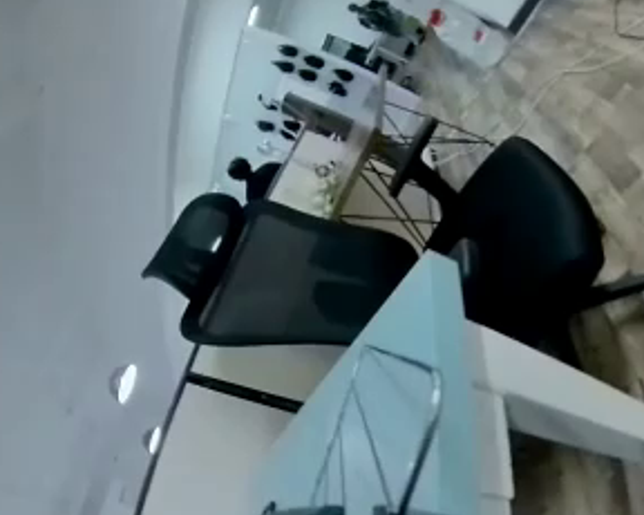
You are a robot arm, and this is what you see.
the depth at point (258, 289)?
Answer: 805 mm
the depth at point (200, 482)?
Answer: 717 mm
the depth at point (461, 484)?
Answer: 121 mm
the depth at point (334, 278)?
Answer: 839 mm
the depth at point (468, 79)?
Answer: 2616 mm
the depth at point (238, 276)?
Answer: 835 mm
